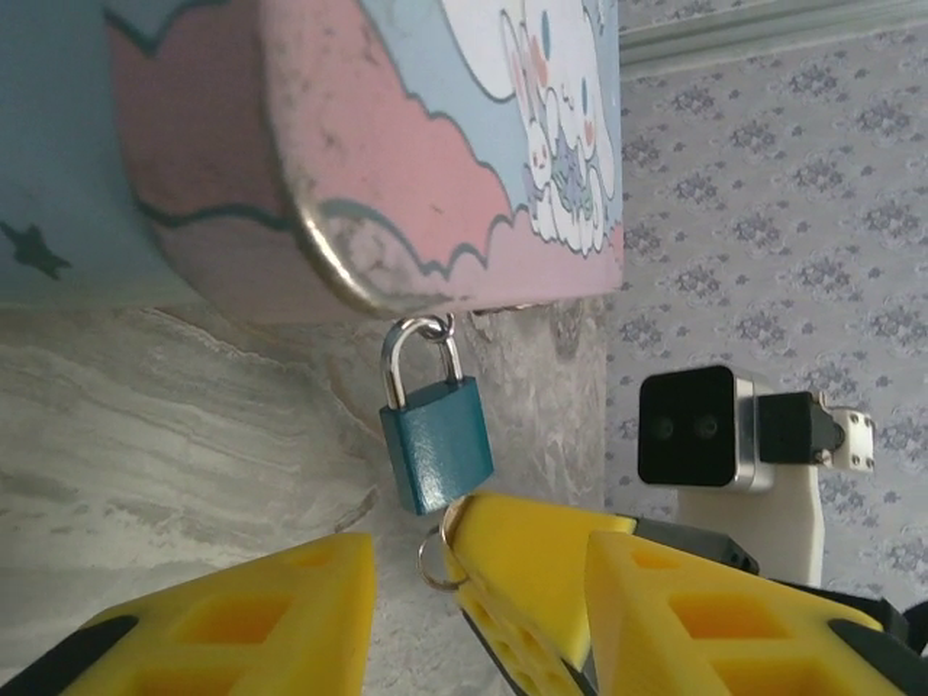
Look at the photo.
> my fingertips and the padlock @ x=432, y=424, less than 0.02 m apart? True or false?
false
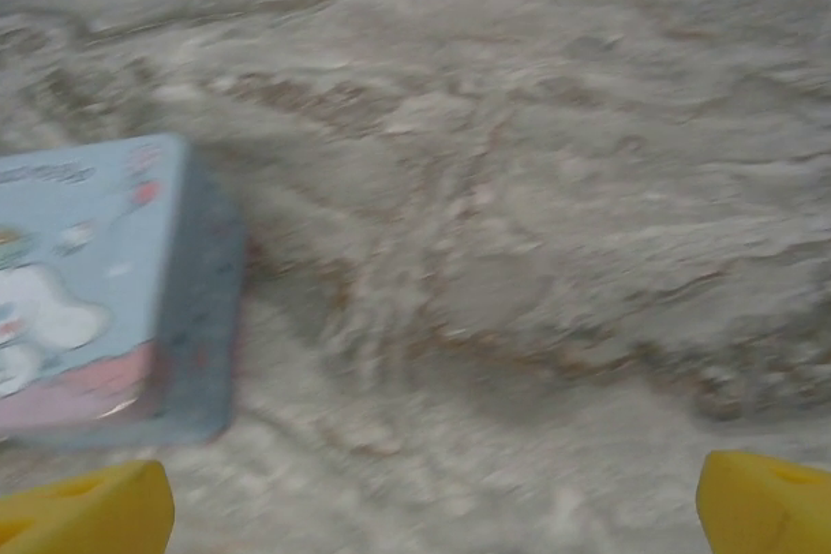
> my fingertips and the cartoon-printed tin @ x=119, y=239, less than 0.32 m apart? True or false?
true
